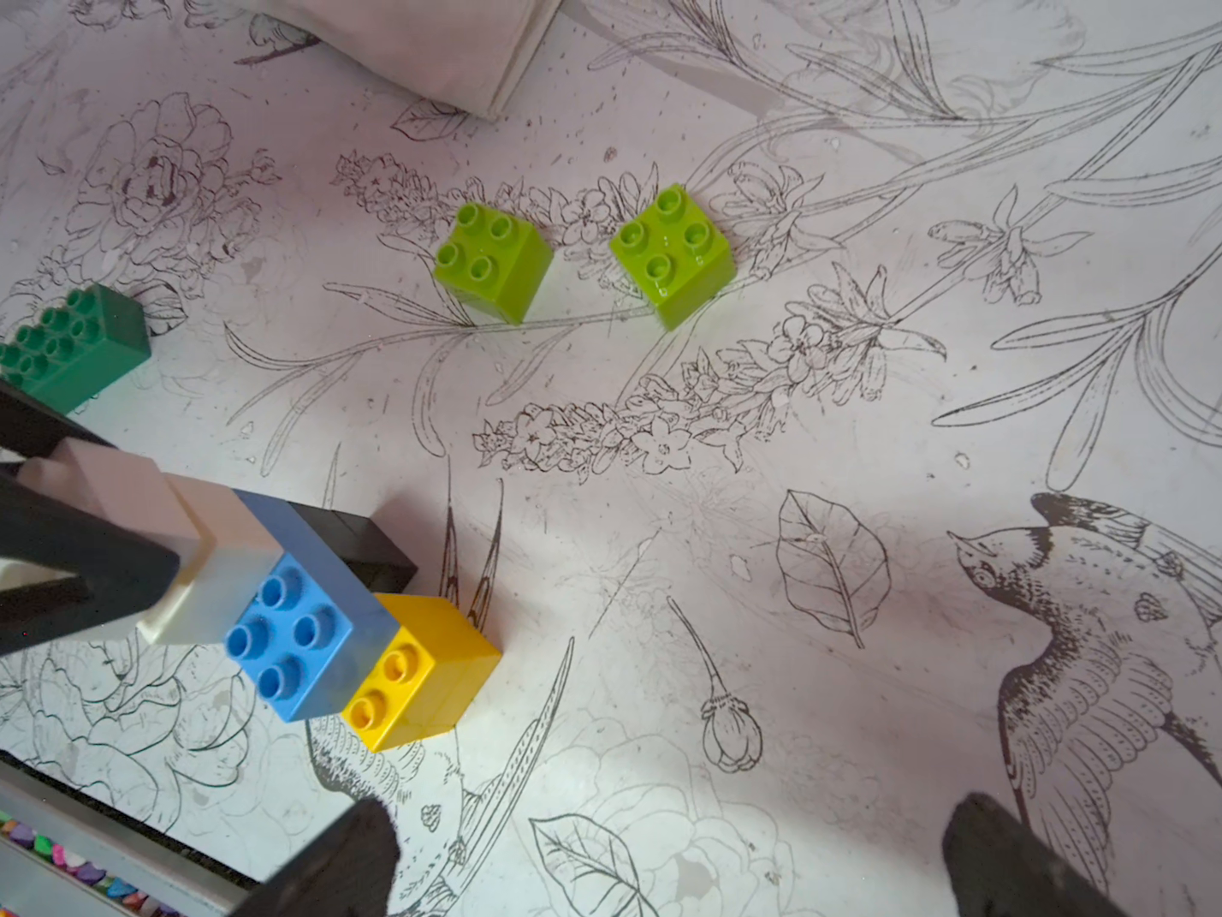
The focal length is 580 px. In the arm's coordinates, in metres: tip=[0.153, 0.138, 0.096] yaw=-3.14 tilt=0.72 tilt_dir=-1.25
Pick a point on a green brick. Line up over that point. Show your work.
Green brick: pixel (75, 346)
Going straight down, the gripper lands at: (750, 741)
Offset right in the image ~ -0.302 m
Offset up in the image ~ 0.148 m
Image right, in the arm's axes = (cos(yaw), sin(yaw)) = (cos(-3.14), sin(-3.14)) = (-1.000, -0.002)
Image up, in the arm's axes = (-sin(yaw), cos(yaw)) = (0.002, -1.000)
Move = offset right * image right + offset up * image up = -0.302 * (-1.000, -0.002) + 0.148 * (0.002, -1.000) = (0.302, -0.147) m
New position = tip + move = (0.153, 0.138) + (0.302, -0.147) = (0.455, -0.009) m
Length of the move = sqrt(0.302**2 + (-0.147)**2) = 0.336 m
Lined up before the move (within 0.02 m)? 0.336 >= 0.02, so no
